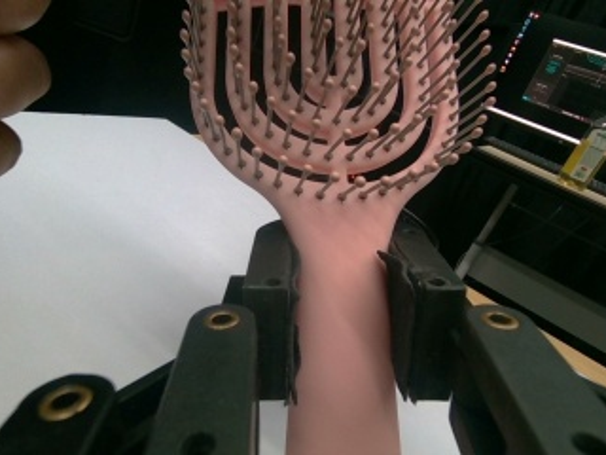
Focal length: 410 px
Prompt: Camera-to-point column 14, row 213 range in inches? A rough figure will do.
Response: 11

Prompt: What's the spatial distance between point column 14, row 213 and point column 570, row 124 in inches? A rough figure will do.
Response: 64

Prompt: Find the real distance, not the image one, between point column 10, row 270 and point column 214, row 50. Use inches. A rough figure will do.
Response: 9

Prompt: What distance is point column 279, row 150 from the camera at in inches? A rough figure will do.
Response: 4

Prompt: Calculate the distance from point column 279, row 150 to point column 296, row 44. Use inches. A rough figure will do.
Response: 1

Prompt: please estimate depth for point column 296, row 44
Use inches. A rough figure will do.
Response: 4

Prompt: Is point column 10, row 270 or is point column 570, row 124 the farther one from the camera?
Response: point column 570, row 124

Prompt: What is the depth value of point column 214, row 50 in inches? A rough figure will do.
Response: 4

